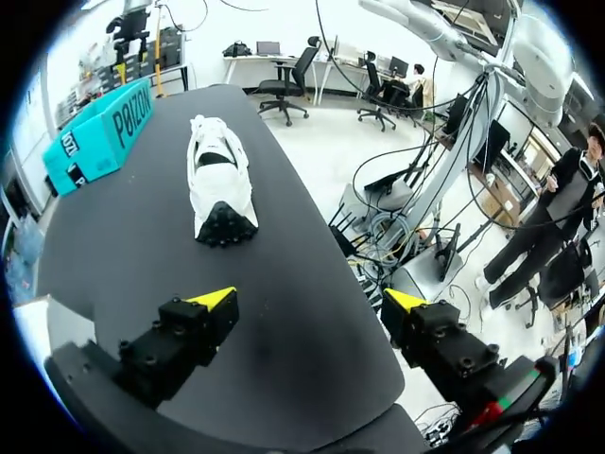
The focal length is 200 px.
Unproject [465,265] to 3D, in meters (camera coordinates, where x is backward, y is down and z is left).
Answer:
(-1.296, 0.371, -1.374)

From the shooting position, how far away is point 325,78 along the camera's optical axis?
2.54m

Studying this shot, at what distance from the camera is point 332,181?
1.60 metres

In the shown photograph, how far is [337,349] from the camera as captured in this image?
0.647 feet

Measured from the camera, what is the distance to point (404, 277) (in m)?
0.80

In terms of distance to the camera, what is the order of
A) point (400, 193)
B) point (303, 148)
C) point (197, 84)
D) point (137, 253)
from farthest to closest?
point (197, 84), point (303, 148), point (400, 193), point (137, 253)

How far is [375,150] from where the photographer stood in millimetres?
2120

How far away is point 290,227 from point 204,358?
24.1 centimetres

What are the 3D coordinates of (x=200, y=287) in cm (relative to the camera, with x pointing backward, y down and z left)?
(-21.4, 8.0, 13.2)

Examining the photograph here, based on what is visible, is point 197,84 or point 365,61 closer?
point 365,61

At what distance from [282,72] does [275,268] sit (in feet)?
9.32

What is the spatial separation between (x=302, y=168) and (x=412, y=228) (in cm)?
104.1

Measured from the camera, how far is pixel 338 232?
1107 millimetres

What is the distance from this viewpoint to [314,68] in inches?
97.92

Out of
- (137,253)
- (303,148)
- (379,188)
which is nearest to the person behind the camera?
(137,253)

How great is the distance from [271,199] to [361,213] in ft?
2.61

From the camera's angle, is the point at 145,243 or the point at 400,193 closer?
the point at 145,243

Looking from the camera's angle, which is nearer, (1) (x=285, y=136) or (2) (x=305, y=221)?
(2) (x=305, y=221)

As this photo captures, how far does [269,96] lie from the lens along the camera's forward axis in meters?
2.81

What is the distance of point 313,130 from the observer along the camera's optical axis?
2.14 meters

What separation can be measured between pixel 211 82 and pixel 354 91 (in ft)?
8.74

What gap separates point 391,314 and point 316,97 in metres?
3.32

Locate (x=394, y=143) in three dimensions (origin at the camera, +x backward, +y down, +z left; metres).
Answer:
(-2.409, -1.091, -1.206)
